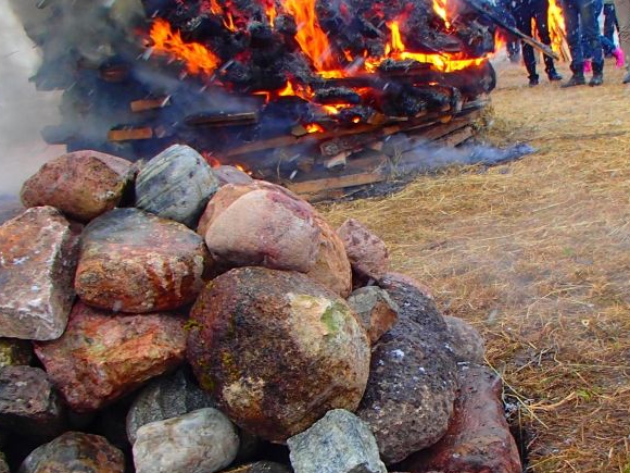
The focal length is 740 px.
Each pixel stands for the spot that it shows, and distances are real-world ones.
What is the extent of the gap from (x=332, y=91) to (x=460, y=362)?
4.07 m

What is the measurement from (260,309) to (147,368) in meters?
0.42

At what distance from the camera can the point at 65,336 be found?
2.52m

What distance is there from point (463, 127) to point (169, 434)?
255 inches

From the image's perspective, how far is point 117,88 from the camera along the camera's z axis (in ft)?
24.1

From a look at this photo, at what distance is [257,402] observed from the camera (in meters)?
2.34

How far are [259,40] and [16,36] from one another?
13.9 feet

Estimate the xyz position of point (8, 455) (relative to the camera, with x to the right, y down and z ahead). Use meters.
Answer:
(-1.00, 0.72, 2.51)

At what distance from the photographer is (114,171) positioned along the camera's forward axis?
2836mm

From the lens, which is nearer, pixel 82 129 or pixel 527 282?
pixel 527 282

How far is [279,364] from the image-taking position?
234cm

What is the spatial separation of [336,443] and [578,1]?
35.1ft

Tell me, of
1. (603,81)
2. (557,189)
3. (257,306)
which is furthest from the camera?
(603,81)

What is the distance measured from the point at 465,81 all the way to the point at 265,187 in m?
5.39

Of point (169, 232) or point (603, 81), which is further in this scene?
point (603, 81)

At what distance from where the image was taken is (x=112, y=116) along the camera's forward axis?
24.3 feet

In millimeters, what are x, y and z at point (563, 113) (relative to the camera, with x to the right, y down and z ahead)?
(3167, -1568, 9285)

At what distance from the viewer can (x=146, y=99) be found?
688 centimetres

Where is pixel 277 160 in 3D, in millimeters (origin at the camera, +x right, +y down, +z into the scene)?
(-328, -685, 6922)

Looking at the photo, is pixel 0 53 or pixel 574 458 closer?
pixel 574 458

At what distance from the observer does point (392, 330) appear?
111 inches

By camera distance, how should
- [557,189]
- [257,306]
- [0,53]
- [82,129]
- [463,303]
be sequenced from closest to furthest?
[257,306]
[463,303]
[557,189]
[82,129]
[0,53]

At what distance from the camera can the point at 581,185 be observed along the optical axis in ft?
19.4
